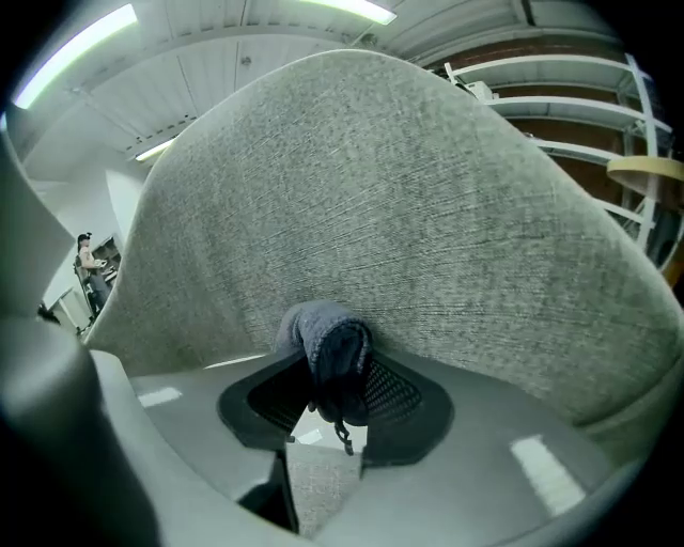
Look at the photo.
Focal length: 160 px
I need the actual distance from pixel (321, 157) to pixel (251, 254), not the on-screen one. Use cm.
9.5 centimeters
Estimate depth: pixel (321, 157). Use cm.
8.9 centimeters
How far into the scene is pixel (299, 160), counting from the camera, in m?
0.093 meters
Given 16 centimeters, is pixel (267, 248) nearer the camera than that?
yes
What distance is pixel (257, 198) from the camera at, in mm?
111 millimeters
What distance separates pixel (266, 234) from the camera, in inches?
4.6 inches
